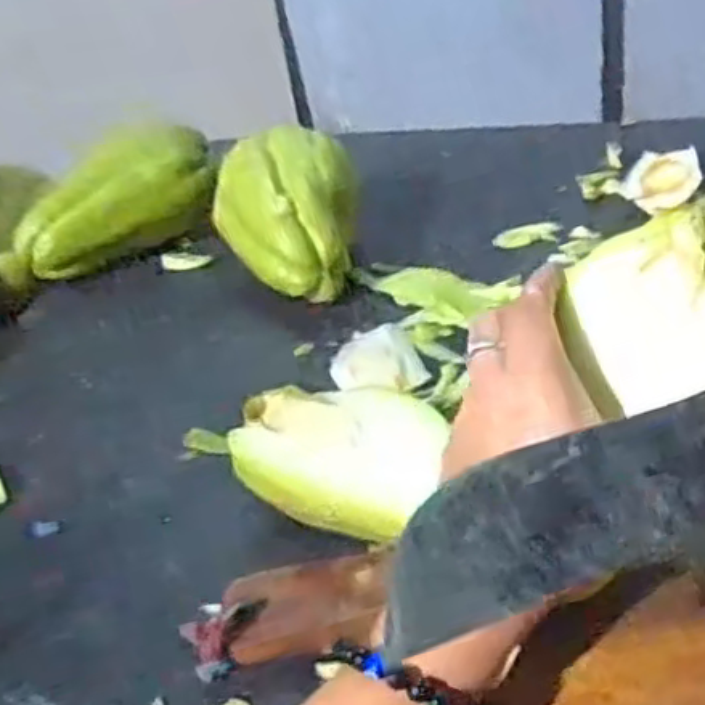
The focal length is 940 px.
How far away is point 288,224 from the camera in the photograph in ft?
2.110

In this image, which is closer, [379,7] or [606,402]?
[606,402]

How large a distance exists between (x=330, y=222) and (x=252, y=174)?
70 mm

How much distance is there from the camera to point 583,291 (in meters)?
0.361

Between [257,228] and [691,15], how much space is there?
1.152m

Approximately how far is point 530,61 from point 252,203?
1.102 meters

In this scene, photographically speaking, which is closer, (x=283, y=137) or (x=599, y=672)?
(x=599, y=672)

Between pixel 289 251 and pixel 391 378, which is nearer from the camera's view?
pixel 391 378

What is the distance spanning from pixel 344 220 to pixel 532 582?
0.462 metres

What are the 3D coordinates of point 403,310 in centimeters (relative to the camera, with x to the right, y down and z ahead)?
(3.6, -2.8, 64.1)

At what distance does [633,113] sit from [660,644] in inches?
55.73

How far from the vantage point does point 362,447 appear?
1.441 ft

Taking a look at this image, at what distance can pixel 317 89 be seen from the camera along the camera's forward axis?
169.7 centimetres

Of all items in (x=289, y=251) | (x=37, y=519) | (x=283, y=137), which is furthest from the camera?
(x=283, y=137)

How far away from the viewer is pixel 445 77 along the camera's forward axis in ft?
5.478

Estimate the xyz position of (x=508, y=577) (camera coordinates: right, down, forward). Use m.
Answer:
(0.041, 0.060, 0.241)

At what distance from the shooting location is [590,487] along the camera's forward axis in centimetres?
26.3

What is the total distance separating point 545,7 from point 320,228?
1109 millimetres

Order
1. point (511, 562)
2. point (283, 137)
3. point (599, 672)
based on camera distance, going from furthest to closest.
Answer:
point (283, 137) > point (599, 672) > point (511, 562)

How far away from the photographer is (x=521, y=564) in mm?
244

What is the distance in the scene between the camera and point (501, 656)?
0.299m

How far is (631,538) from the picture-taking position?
0.254 meters

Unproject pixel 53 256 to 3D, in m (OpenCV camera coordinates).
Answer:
(-0.205, -0.066, 0.726)
